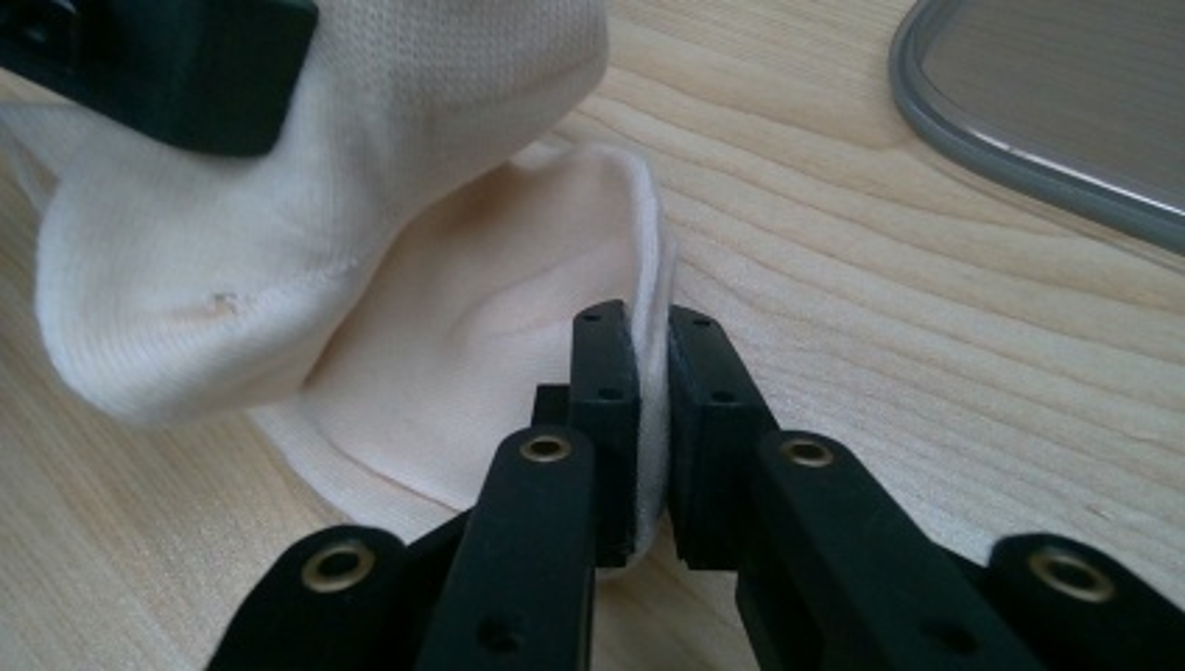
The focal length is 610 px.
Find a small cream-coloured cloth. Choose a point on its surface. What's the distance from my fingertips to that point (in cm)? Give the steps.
Where the fingertips would meet: at (639, 370), depth ~ 11.2 cm
Small cream-coloured cloth: at (339, 283), depth ~ 9.1 cm
Forward = object depth - fingertip depth = 9.1 - 11.2 = -2.1 cm
Right of the fingertips ~ -4.7 cm
Down from the fingertips ~ -1.4 cm
Distance = sqrt(forward**2 + right**2 + down**2) = sqrt((-2.1)**2 + (-4.7)**2 + (-1.4)**2) = 5.3 cm
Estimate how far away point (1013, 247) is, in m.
0.123
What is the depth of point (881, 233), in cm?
12.7
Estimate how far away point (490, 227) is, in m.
0.121
